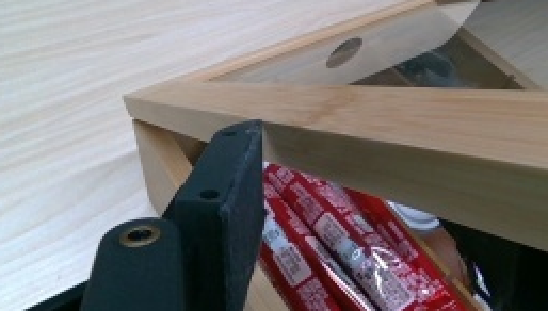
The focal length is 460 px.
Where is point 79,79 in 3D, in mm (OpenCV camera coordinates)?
(-142, -56, 355)

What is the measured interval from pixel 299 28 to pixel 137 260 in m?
0.377

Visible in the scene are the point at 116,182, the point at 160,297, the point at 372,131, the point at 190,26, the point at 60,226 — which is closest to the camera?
the point at 160,297

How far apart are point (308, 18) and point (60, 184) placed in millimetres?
255

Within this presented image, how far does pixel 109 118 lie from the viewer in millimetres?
334

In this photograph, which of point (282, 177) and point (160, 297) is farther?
point (282, 177)

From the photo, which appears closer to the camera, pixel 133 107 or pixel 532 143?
pixel 532 143

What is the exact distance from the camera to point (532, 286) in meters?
0.073

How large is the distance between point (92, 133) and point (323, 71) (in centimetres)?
16.4

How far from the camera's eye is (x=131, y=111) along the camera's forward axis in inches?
9.50

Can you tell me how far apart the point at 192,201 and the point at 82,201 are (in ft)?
0.783

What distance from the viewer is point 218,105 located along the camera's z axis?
16.7 cm

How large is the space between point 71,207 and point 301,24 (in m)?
0.249

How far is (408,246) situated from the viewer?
0.200 metres

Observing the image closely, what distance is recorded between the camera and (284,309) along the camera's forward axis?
183 millimetres

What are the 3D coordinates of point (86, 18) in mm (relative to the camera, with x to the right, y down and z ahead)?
(-156, -116, 400)

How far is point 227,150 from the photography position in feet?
0.304

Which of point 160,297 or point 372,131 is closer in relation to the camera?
point 160,297

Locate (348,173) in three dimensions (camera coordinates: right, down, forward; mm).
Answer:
(16, 4, 95)

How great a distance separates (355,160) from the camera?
91 mm

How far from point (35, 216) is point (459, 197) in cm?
27.0

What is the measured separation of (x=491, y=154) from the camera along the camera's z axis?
66mm

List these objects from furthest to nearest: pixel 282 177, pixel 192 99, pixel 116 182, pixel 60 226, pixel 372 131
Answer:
pixel 116 182 → pixel 60 226 → pixel 282 177 → pixel 192 99 → pixel 372 131
